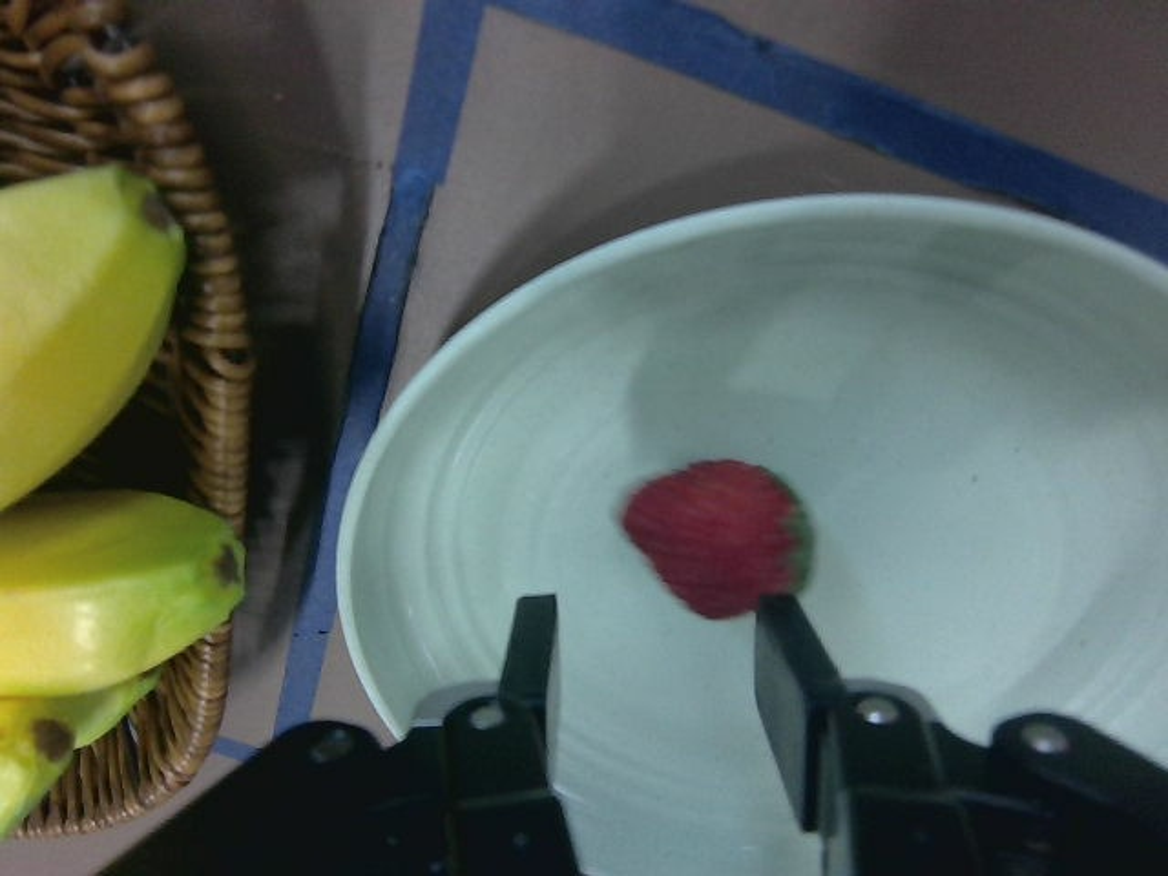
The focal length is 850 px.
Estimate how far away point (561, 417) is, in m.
0.169
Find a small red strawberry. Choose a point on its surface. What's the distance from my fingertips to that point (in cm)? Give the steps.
Where the fingertips would meet: pixel (660, 642), depth ≈ 15.9 cm
Small red strawberry: pixel (719, 528), depth ≈ 17.9 cm
Forward = object depth - fingertip depth = 17.9 - 15.9 = 2.0 cm
Right of the fingertips ≈ 1.4 cm
Down from the fingertips ≈ -1.9 cm
Straight-line distance = √(forward² + right² + down²) = √(2.0² + 1.4² + (-1.9)²) = 3.1 cm
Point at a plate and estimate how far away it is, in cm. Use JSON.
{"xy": [946, 365], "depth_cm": 15.6}
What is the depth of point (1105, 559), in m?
0.176
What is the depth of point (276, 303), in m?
0.176
